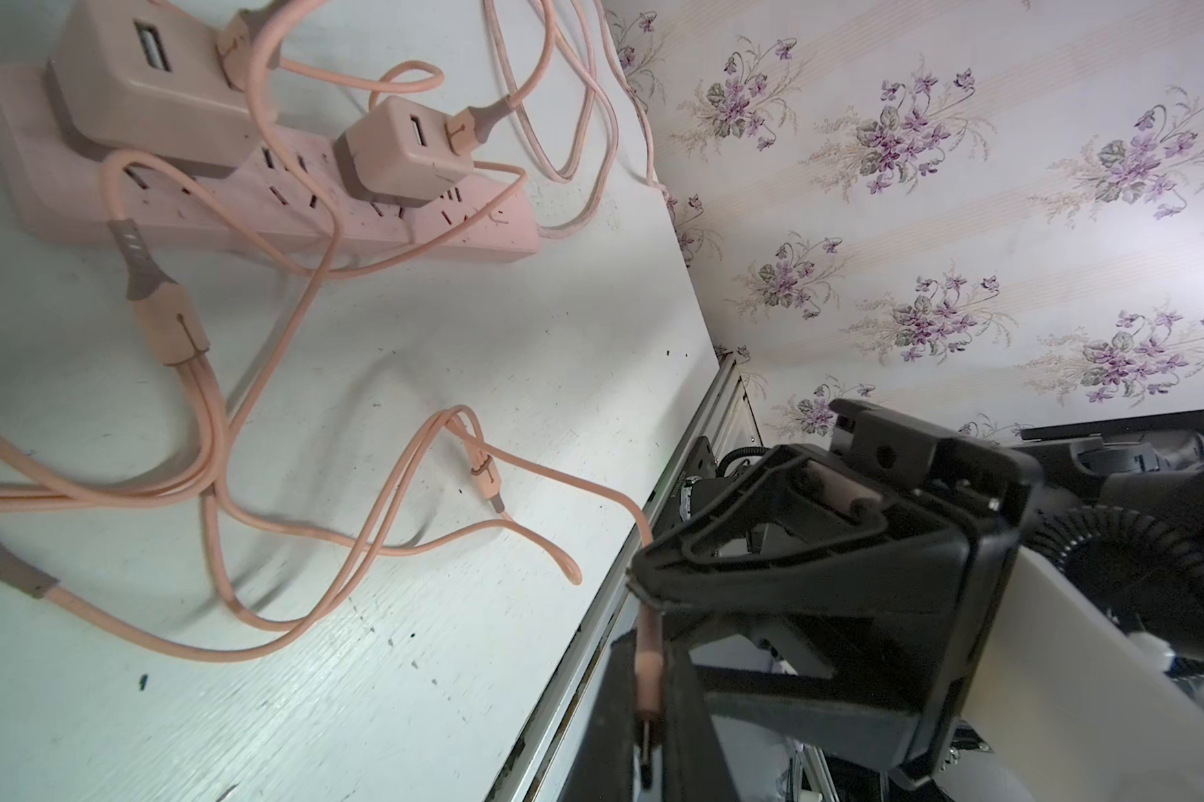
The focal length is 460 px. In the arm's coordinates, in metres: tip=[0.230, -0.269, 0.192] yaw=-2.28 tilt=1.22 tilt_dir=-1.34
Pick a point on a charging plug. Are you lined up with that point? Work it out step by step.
Charging plug: pixel (647, 676)
Going straight down, the gripper lands at: (262, 641)
Offset right in the picture ≈ -0.012 m (measured parallel to the ground, though from here the point appears right of the landing spot)
Offset up in the picture ≈ 0.000 m
Picture right, in the arm's axes = (cos(yaw), sin(yaw)) = (cos(-2.28), sin(-2.28)) = (-0.651, -0.759)
Picture up, in the arm's axes = (-sin(yaw), cos(yaw)) = (0.759, -0.651)
Move = offset right × picture right + offset up × picture up = -0.012 × (-0.651, -0.759) + 0.000 × (0.759, -0.651) = (0.008, 0.009) m
Target = tip + move = (0.230, -0.269) + (0.008, 0.009) = (0.238, -0.260) m
Length of the move = √(0.008² + 0.009²) = 0.012 m
Lined up (within 0.02 m)? 0.012 < 0.02, so yes
